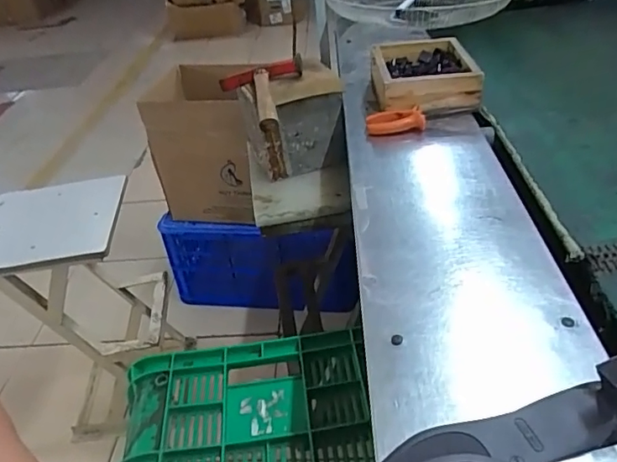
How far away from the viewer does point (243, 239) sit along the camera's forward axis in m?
1.578

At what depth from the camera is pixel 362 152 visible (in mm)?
757

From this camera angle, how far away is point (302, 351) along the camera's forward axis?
74.1 centimetres

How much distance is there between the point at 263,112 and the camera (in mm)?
807

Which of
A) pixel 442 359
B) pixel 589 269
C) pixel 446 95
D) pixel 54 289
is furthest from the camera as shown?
pixel 54 289

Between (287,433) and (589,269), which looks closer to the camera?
(589,269)

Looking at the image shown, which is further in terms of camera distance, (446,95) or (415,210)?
(446,95)

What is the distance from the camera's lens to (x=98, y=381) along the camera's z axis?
5.095ft

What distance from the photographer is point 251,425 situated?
67.7 centimetres

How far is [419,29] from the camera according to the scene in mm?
1194

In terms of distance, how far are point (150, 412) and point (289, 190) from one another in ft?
1.376

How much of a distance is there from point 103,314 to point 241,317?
17.75 inches

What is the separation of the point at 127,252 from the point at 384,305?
174.1 cm

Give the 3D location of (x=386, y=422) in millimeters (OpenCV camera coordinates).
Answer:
(60, 147, 398)

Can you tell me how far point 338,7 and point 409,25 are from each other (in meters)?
0.181

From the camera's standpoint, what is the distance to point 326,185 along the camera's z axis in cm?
90.0

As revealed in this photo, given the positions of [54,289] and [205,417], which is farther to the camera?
[54,289]

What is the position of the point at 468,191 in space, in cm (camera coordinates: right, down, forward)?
(19.9, -4.8, 64.2)

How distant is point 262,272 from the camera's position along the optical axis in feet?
5.371

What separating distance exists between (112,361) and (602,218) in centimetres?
108.0

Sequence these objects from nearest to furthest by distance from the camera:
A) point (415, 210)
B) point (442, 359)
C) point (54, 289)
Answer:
point (442, 359)
point (415, 210)
point (54, 289)

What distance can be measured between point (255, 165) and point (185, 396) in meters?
0.469

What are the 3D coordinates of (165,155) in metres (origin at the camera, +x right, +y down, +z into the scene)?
(-0.409, -0.216, 1.483)
